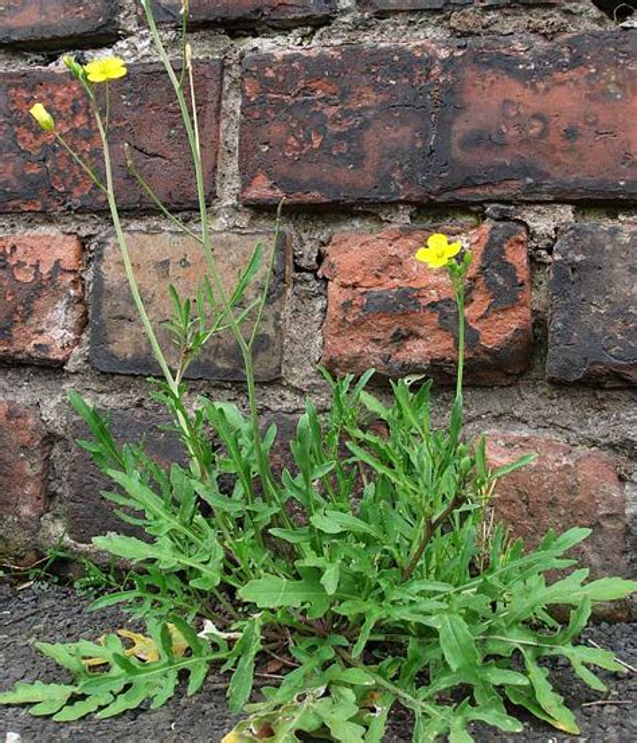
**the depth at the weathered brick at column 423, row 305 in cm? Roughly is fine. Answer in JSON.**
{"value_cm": 77}

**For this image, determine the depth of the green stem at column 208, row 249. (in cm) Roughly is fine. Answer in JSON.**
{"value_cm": 69}

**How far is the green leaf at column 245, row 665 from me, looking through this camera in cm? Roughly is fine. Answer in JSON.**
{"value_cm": 66}

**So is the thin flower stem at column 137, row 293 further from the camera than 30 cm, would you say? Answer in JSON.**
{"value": true}

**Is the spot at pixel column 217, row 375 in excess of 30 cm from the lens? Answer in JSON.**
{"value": true}

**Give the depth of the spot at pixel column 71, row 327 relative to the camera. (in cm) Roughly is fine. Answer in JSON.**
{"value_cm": 82}

